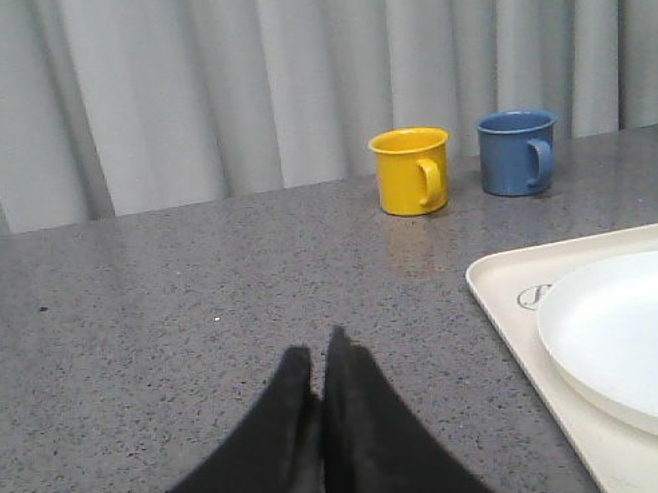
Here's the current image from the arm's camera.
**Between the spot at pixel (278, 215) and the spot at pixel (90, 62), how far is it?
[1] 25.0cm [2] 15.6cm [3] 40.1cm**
1

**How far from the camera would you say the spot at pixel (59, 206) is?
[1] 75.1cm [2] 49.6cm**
1

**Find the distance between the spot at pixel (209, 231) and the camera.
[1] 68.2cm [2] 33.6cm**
1

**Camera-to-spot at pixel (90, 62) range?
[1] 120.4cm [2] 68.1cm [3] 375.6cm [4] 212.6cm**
2

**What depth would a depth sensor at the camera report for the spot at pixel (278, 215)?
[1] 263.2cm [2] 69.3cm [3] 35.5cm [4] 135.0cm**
2

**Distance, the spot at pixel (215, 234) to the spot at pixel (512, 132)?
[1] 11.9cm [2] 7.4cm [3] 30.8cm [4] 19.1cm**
3

